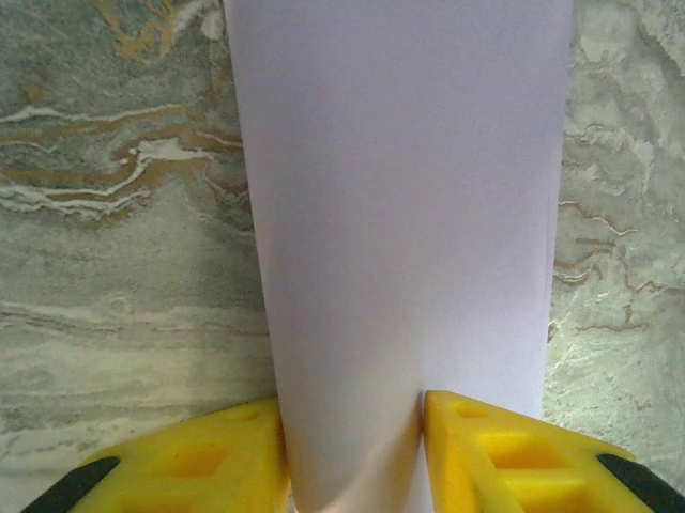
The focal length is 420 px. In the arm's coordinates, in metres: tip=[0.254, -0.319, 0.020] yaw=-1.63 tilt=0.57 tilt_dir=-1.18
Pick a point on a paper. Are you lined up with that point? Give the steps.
Paper: at (402, 120)
Where the gripper would land: (353, 414)
Gap right in the picture ≈ 0.013 m
Gap up in the picture ≈ 0.064 m
Picture right, in the arm's axes = (cos(yaw), sin(yaw)) = (cos(-1.63), sin(-1.63)) = (-0.059, -0.998)
Picture up, in the arm's axes = (-sin(yaw), cos(yaw)) = (0.998, -0.059)
Move = gap right × picture right + gap up × picture up = 0.013 × (-0.059, -0.998) + 0.064 × (0.998, -0.059) = (0.063, -0.017) m
New position = tip + move = (0.254, -0.319) + (0.063, -0.017) = (0.317, -0.336) m
Length of the move = √(0.063² + (-0.017)²) = 0.065 m
Lined up (within 0.02 m)? 0.065 ≥ 0.02, so no
